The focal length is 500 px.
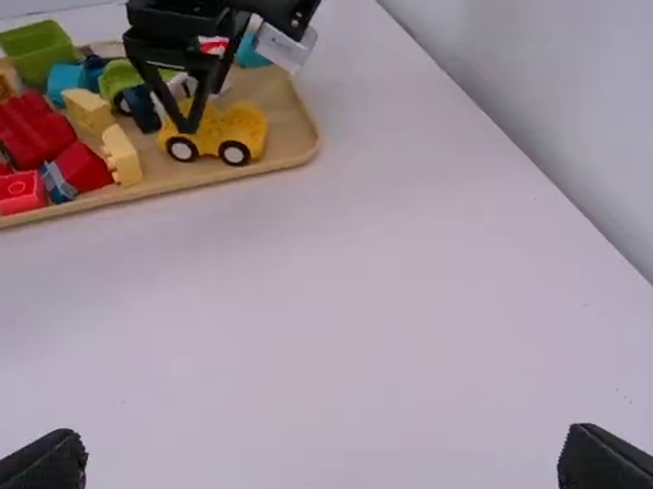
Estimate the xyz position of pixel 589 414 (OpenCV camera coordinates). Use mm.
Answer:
(171, 110, 317)

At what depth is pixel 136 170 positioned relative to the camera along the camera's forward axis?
43.4 centimetres

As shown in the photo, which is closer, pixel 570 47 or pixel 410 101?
pixel 570 47

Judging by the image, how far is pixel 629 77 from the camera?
39.7cm

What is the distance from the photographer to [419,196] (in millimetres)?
448

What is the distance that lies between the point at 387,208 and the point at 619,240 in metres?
0.20

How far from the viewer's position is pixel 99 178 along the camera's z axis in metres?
0.43

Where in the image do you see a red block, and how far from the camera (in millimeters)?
(26, 129), 453 millimeters

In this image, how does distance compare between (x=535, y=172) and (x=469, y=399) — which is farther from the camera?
(x=535, y=172)

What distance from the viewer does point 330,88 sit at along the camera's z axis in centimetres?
55.7

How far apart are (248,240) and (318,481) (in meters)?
0.20

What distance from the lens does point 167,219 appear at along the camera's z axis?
420 millimetres

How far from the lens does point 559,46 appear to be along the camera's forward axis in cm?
45.4

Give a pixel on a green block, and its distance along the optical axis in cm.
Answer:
(36, 51), 53.8 cm

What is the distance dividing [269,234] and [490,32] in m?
0.33

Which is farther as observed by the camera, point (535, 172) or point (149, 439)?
point (535, 172)

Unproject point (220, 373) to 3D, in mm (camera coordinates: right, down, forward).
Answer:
(-71, 86, 329)

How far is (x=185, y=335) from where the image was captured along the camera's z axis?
348mm

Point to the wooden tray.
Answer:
[208, 175]

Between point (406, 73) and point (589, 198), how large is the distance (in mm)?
247
